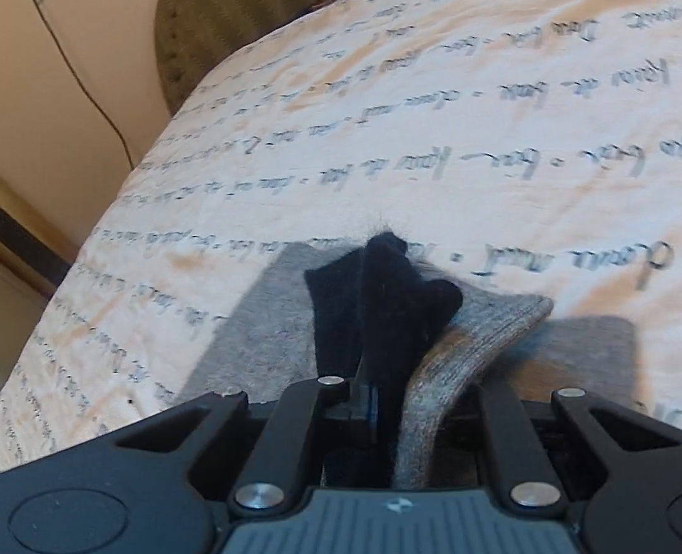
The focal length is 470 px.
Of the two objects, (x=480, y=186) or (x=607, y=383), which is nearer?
(x=607, y=383)

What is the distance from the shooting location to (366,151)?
0.34m

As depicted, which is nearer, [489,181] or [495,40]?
[489,181]

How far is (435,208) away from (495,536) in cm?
22.8

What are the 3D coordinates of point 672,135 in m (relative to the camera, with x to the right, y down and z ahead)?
(0.163, -0.069, 0.182)

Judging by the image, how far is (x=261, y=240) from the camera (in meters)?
0.37

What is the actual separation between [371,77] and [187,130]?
1.381ft

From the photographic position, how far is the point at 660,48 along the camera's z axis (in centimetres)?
21.3

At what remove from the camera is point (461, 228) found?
0.799ft

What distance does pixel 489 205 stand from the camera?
23.9 centimetres

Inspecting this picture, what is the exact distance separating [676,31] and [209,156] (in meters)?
0.52

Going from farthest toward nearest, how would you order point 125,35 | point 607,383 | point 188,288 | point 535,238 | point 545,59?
point 125,35 → point 188,288 → point 545,59 → point 535,238 → point 607,383

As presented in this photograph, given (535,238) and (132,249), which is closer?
(535,238)

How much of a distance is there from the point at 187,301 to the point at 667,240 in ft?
1.15

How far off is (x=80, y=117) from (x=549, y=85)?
106.8 centimetres

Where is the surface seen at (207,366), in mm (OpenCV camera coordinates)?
(-93, 62, 312)

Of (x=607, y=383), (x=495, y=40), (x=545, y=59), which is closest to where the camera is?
(x=607, y=383)

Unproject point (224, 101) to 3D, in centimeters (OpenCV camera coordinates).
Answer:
(-18.8, -27.1, 68.7)

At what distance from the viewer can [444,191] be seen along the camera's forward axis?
26.7 centimetres

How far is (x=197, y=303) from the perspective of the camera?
0.38 m

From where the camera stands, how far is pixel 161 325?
15.48 inches

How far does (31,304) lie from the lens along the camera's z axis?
126.9 centimetres

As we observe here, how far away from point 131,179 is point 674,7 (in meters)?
0.78
